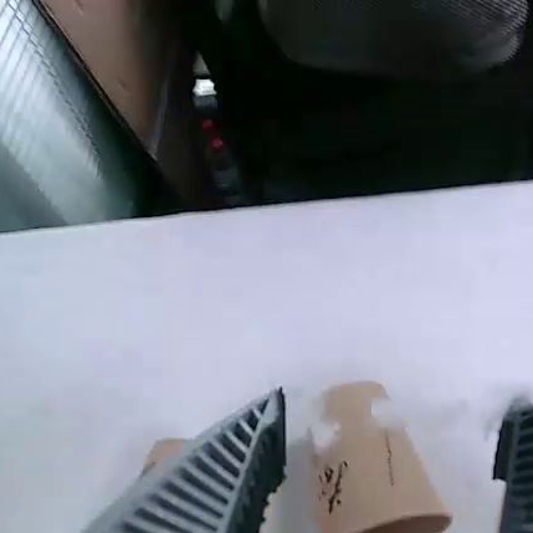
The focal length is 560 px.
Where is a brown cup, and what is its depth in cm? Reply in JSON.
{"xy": [373, 491], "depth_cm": 27.0}
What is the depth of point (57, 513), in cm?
34.5
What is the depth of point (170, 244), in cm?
41.2
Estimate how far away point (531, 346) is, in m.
0.359
